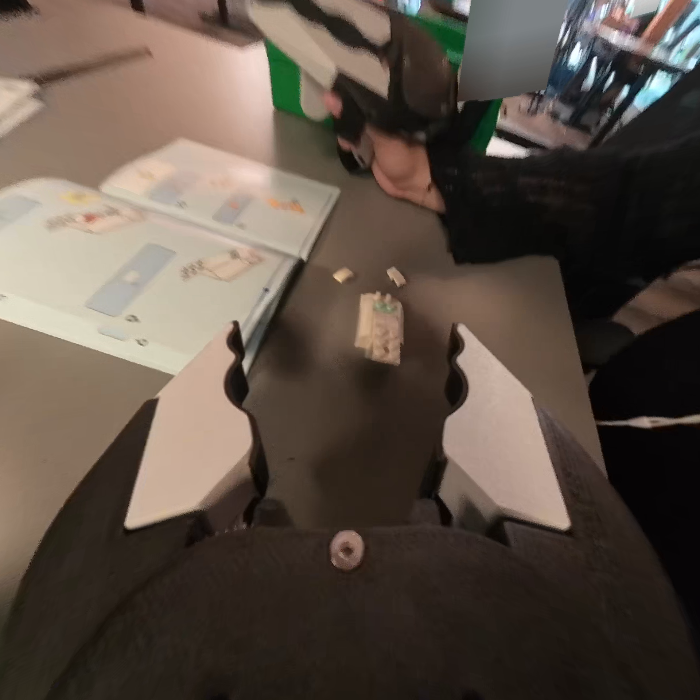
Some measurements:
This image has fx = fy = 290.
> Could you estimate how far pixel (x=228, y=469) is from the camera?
About 0.067 m
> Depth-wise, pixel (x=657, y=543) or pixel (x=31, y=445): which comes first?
Pixel (x=31, y=445)
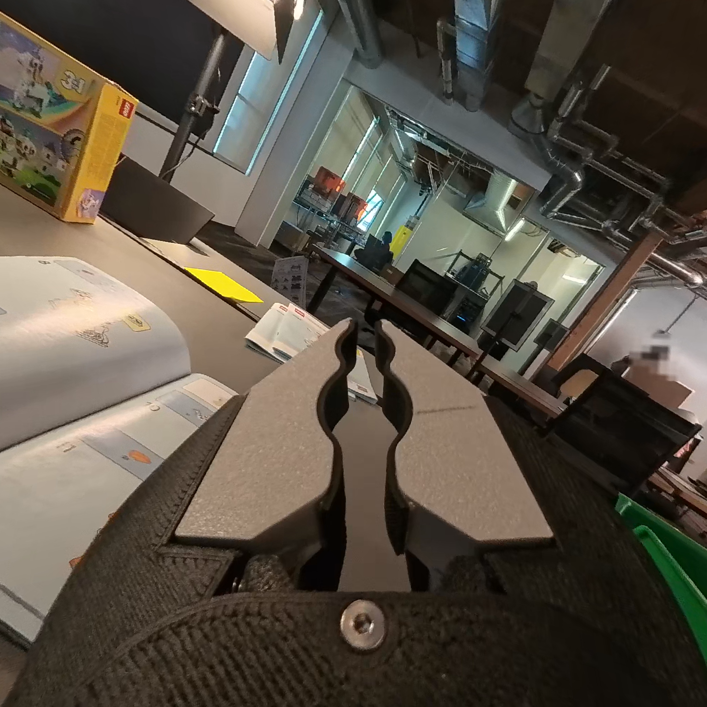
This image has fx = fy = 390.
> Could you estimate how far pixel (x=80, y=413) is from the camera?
About 0.196 m
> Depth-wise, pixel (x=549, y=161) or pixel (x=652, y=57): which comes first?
Pixel (x=652, y=57)
